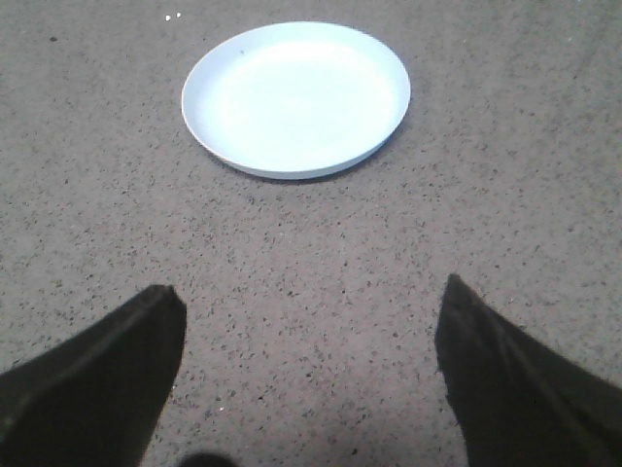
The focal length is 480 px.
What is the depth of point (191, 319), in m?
0.289
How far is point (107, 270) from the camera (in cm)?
31.3
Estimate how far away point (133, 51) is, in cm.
46.0
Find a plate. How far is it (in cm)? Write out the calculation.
Pixel: (293, 101)
Opposite edges: (182, 100), (408, 100)
Size in the image = 408 - 182 = 226 px
True size ~ 17.9 cm
Distance = focal length * true size / size in the image = 480 * 17.9 / 226 = 38.0 cm
